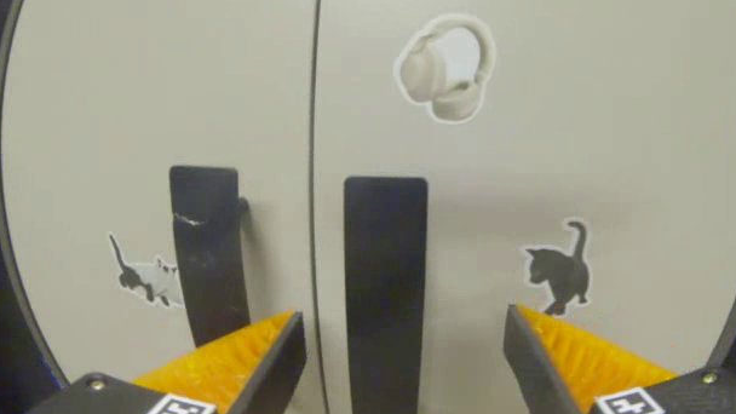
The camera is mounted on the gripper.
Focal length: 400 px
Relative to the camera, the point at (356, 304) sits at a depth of 0.17 metres.
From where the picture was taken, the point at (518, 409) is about 0.20 metres away.
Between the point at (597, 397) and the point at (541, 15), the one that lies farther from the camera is the point at (541, 15).
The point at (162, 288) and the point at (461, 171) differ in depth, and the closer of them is the point at (461, 171).
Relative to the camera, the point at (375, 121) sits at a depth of 0.18 metres.
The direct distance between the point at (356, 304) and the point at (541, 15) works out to 0.18 metres.
